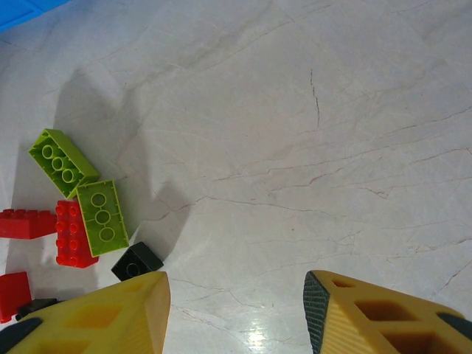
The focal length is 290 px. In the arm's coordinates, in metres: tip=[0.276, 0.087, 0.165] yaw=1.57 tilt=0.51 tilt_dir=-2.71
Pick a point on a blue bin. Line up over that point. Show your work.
Blue bin: pixel (15, 11)
Going straight down, the gripper lands at: (279, 219)
Gap right in the image ≈ -0.230 m
Gap up in the image ≈ 0.190 m
Image right, in the arm's axes = (cos(yaw), sin(yaw)) = (cos(1.57), sin(1.57)) = (0.001, 1.000)
Image up, in the arm's axes = (-sin(yaw), cos(yaw)) = (-1.000, 0.001)
Move = gap right × image right + gap up × image up = -0.230 × (0.001, 1.000) + 0.190 × (-1.000, 0.001) = (-0.190, -0.230) m
Target = tip + move = (0.276, 0.087) + (-0.190, -0.230) = (0.086, -0.143) m
Distance to move = √((-0.190)² + (-0.230)²) = 0.298 m
Lined up already (within 0.02 m)? 0.298 ≥ 0.02, so no
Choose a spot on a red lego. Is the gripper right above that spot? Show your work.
Red lego: pixel (72, 243)
Going straight down, the gripper lands at: (279, 219)
Gap right in the image ≈ -0.191 m
Gap up in the image ≈ -0.024 m
Image right, in the arm's axes = (cos(yaw), sin(yaw)) = (cos(1.57), sin(1.57)) = (0.001, 1.000)
Image up, in the arm's axes = (-sin(yaw), cos(yaw)) = (-1.000, 0.001)
Move = gap right × image right + gap up × image up = -0.191 × (0.001, 1.000) + (-0.024) × (-1.000, 0.001) = (0.024, -0.191) m
Target = tip + move = (0.276, 0.087) + (0.024, -0.191) = (0.300, -0.104) m
Distance to move = √(0.024² + (-0.191)²) = 0.193 m
Lined up (within 0.02 m)? 0.193 ≥ 0.02, so no
